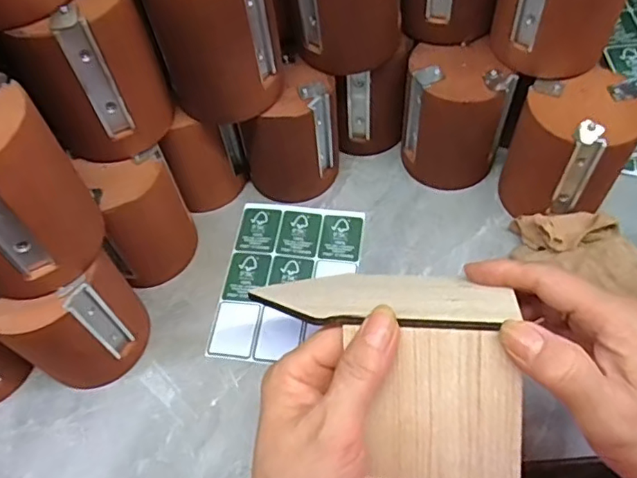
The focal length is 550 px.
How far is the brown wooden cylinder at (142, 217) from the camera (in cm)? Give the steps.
Edges: (115, 161), (163, 284)
Real size ≈ 9.7 cm
Apparent size = √((163 - 115)² + (284 - 161)²) = 132 px
Depth = focal length × real size / apparent size = 550 × 9.7 / 132 = 40.4 cm
